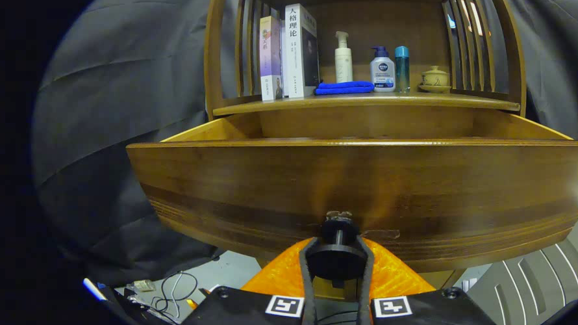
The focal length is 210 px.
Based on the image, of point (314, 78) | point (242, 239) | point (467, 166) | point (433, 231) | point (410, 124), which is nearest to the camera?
point (467, 166)

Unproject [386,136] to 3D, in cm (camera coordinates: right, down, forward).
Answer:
(18.7, -5.8, 37.8)

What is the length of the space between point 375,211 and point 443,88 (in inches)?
18.88

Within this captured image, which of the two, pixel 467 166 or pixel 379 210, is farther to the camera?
pixel 379 210

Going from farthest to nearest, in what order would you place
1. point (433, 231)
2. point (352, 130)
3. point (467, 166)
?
1. point (352, 130)
2. point (433, 231)
3. point (467, 166)

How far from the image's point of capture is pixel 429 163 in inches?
3.92

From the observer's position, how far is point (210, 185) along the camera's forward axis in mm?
160

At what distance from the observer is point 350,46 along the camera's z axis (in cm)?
51.9

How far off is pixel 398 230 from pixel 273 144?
0.104 metres

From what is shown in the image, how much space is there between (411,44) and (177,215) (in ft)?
2.275

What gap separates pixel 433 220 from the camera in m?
0.114

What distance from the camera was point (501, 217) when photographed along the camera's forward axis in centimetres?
9.4

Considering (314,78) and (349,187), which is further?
(314,78)

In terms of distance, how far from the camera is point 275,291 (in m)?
0.078

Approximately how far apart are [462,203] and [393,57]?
569 mm

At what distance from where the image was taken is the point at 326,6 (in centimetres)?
48.8

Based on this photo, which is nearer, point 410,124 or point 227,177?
point 227,177

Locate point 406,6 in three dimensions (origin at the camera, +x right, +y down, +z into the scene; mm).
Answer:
(306, -547, 396)

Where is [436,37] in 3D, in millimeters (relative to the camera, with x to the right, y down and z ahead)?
(400, -431, 403)

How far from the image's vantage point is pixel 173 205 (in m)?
0.201

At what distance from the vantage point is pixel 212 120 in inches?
15.09

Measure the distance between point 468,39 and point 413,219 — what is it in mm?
509

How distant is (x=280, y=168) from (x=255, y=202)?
0.041 metres
